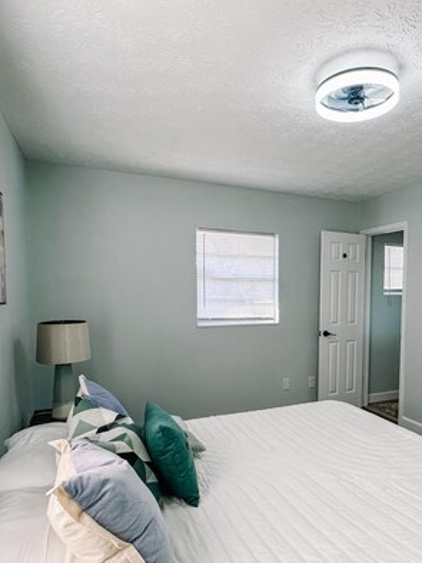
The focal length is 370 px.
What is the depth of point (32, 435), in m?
1.72
